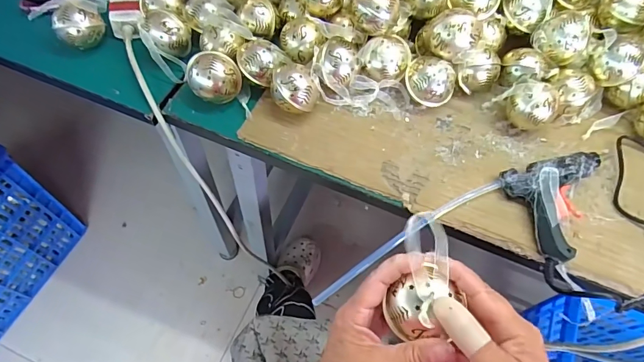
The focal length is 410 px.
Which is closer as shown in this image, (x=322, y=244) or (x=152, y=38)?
(x=152, y=38)

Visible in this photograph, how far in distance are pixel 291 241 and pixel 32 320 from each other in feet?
2.31

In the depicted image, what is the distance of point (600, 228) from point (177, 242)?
104.4 cm

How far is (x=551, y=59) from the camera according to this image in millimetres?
516

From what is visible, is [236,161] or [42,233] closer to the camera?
[236,161]

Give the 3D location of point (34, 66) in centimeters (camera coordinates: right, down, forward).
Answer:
(-35.9, -14.4, 51.7)

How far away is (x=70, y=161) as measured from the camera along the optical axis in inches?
56.57

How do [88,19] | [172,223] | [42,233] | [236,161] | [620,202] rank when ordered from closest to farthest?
[620,202]
[88,19]
[236,161]
[42,233]
[172,223]

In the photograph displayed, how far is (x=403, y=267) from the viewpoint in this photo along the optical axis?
12.26 inches

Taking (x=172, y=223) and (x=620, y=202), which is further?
(x=172, y=223)

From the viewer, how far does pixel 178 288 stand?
1.16 m

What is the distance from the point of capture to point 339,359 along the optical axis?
0.983 ft

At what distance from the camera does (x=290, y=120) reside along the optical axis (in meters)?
0.49

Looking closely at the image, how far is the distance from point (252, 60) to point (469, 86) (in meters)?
0.27

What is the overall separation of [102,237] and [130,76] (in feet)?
2.77

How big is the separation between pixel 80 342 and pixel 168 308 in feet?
0.74

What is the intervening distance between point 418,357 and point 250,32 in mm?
406

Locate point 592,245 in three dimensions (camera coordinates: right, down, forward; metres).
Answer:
(0.286, 0.068, 0.439)

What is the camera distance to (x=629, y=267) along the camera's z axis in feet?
1.41

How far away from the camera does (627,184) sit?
1.561ft

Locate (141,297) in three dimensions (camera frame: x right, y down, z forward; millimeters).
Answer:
(-500, 323, 1146)

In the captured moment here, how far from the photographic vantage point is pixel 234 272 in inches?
46.00

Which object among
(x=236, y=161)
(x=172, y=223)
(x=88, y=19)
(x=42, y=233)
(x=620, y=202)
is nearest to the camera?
(x=620, y=202)
